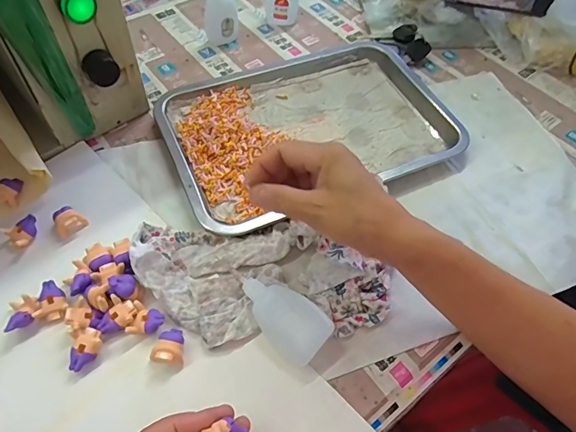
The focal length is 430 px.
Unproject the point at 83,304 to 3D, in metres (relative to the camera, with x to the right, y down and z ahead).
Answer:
(-0.166, 0.072, 0.348)

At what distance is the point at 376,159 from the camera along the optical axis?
47.3 centimetres

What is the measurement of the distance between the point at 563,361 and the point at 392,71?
0.377 m

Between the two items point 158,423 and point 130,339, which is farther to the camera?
point 130,339

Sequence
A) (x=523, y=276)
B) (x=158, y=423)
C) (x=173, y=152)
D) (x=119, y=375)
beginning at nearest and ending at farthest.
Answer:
1. (x=158, y=423)
2. (x=119, y=375)
3. (x=523, y=276)
4. (x=173, y=152)

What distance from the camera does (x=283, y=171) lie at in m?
0.346

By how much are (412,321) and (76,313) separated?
27.7 cm

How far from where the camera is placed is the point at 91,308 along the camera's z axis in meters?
0.350

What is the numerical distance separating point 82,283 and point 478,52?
1.856ft

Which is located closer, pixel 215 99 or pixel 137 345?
pixel 137 345

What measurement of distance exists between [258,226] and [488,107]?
334mm

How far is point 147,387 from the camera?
332 millimetres

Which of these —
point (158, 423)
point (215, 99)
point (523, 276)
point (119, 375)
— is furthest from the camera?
point (215, 99)

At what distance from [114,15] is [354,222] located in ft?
0.978

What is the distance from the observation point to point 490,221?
429 millimetres

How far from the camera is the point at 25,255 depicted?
1.259 feet

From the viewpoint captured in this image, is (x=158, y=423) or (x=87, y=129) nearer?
(x=158, y=423)

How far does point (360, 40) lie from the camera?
0.588m

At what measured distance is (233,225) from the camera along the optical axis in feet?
1.312

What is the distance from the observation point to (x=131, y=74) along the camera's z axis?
17.71 inches

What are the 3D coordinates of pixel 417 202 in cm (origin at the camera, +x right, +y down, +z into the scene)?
(13.3, -1.3, 43.9)

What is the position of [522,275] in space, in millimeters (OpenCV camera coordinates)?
(220, 56, 403)
